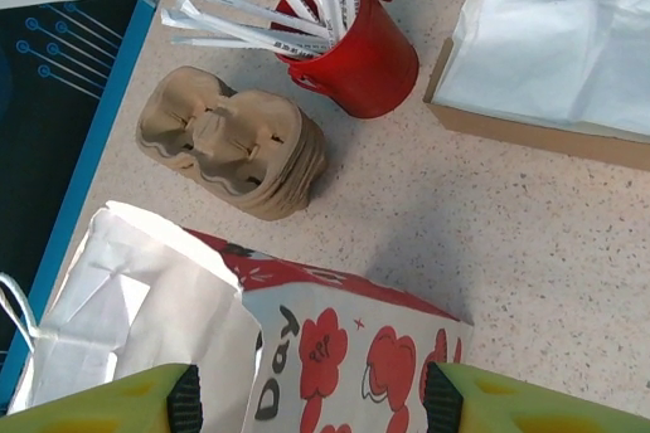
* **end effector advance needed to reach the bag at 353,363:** 4.3 in
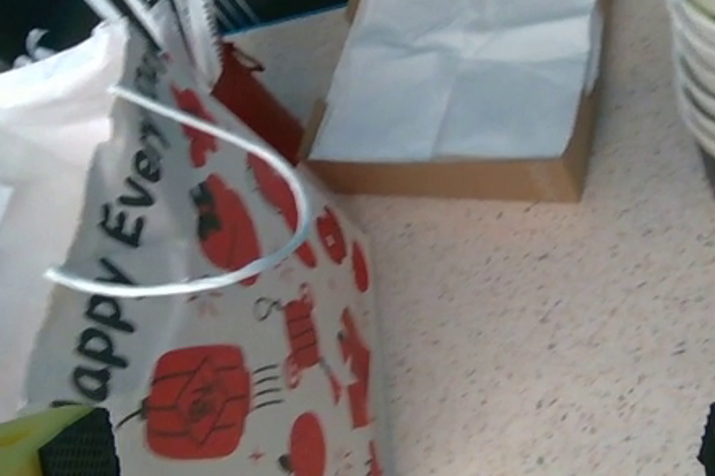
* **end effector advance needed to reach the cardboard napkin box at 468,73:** 15.6 in
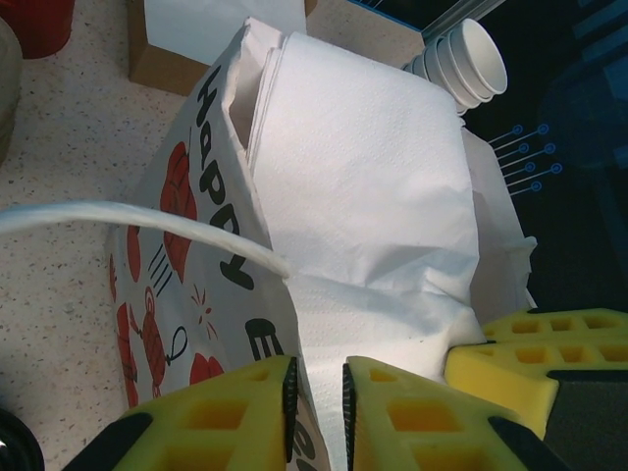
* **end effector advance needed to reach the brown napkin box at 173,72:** 12.3 in
